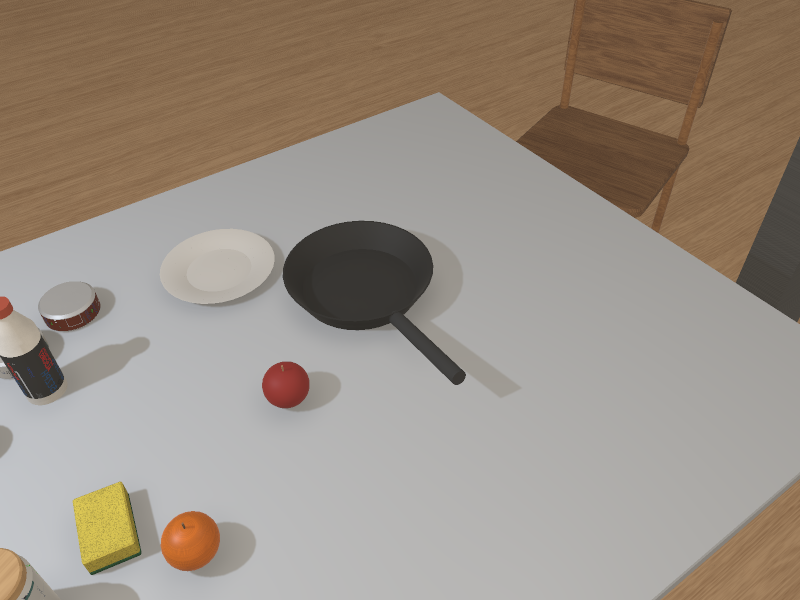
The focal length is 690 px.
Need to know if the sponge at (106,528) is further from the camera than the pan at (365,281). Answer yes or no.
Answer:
no
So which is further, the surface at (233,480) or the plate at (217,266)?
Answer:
the plate at (217,266)
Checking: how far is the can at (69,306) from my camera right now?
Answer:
roughly 106.7 cm
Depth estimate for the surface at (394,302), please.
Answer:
roughly 110.5 cm
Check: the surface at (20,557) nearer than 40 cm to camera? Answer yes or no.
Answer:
no
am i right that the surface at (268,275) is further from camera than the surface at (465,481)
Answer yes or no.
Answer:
yes
